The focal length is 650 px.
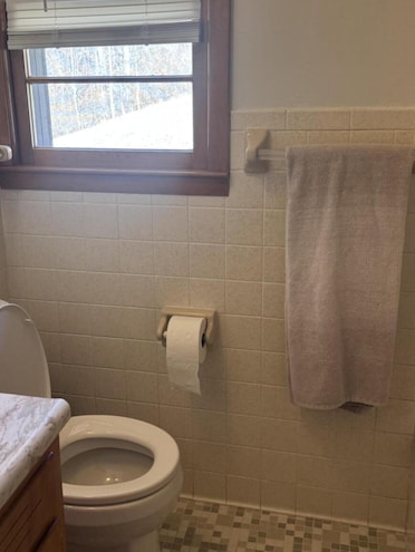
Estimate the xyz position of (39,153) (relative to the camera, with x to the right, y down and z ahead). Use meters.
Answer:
(-0.55, -0.40, 2.09)

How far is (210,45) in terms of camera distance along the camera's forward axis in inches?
72.6

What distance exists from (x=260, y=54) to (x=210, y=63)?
15 centimetres

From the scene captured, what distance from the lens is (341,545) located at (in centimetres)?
214

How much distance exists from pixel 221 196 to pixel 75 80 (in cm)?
60

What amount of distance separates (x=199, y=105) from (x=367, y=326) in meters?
0.82

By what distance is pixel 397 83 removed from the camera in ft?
5.84

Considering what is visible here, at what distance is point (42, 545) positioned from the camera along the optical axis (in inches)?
52.1

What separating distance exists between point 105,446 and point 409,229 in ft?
3.61

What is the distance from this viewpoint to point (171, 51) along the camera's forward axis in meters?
1.93

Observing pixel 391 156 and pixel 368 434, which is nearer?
pixel 391 156

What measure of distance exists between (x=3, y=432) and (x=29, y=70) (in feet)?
4.11

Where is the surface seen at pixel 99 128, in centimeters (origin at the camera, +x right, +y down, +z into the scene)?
(-35, -47, 206)

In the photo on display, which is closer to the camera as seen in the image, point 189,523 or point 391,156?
point 391,156

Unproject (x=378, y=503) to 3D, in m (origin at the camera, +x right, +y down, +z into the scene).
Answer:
(0.55, 0.73, 2.19)

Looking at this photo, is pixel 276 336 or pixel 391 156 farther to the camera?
pixel 276 336

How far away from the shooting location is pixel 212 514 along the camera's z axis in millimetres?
2267

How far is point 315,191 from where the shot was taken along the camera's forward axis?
1.82 m

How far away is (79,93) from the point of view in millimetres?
2040

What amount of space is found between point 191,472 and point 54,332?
2.24 feet

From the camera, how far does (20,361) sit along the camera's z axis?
5.86 feet
